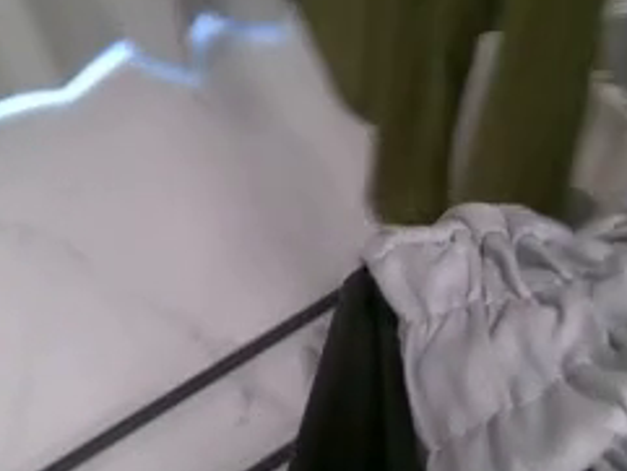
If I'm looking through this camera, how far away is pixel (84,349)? 112 cm
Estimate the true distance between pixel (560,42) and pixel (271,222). 75 cm
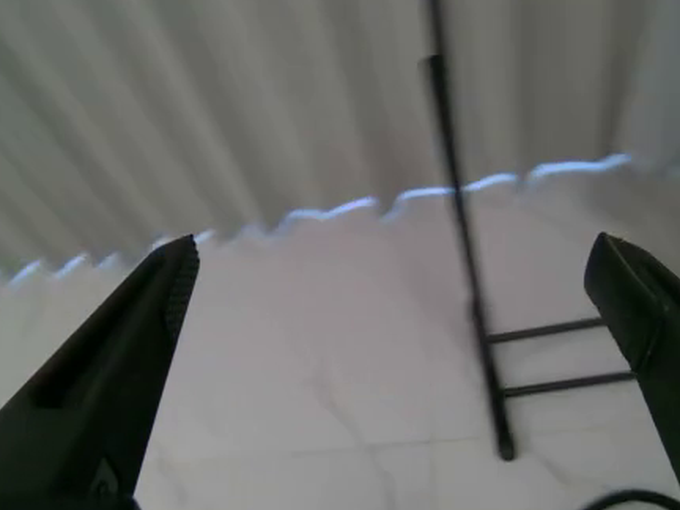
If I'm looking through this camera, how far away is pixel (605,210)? 138 cm
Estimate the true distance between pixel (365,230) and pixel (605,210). 68 cm
